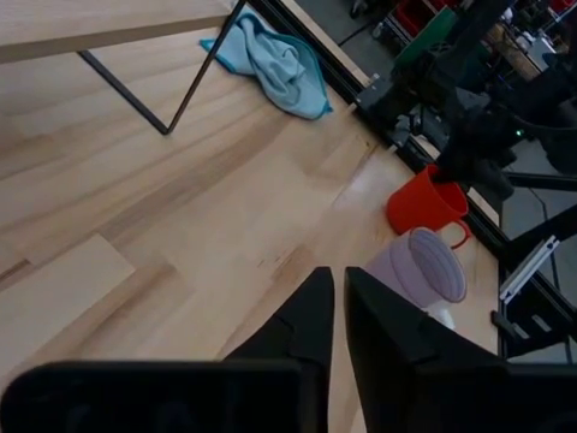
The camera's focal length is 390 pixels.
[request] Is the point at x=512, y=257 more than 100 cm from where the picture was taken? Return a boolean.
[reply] False
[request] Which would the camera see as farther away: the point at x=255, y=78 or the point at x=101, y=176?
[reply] The point at x=255, y=78.
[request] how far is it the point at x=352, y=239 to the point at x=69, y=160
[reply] Around 33.4 cm.
